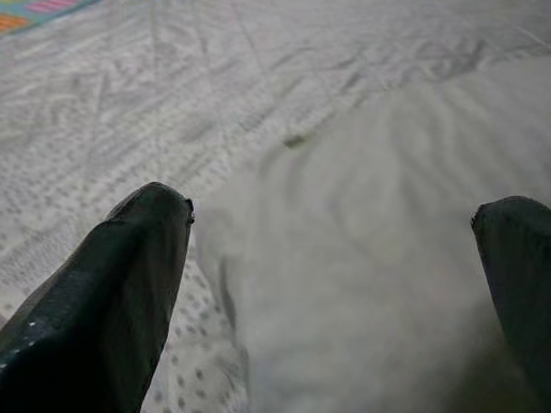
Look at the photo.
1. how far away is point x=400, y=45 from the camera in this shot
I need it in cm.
83.1 cm
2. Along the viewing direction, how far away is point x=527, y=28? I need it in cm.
86.5 cm
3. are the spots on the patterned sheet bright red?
no, the spots on the sheet are grey.
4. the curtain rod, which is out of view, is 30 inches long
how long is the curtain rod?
30 inches
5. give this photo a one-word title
bedding
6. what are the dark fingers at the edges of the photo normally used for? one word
gripping
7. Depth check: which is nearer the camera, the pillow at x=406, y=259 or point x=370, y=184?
the pillow at x=406, y=259
